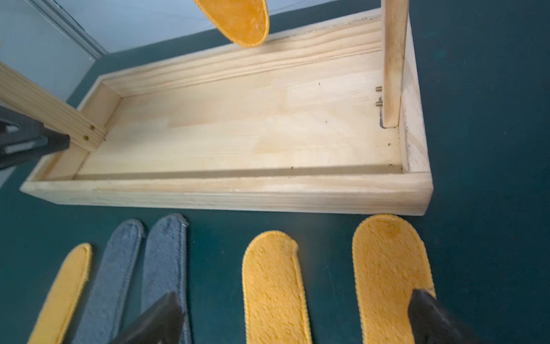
Measured from the camera, the surface at (265, 155) sits behind the surface at (383, 208) by 9.5cm.
Measured from the camera, the surface at (128, 158) sits behind the surface at (522, 62) by 17.6cm.
Measured from the camera, the surface at (174, 5) sits behind the surface at (298, 70) by 19.1cm.
The distance between the camera and the surface at (156, 189) comes out to 29.8cm.
A straight line from the surface at (522, 62) to the surface at (298, 70) would be 27.7cm long.
In the real scene, the surface at (128, 158) and the surface at (383, 208) are separated by 41.1cm, point to point.
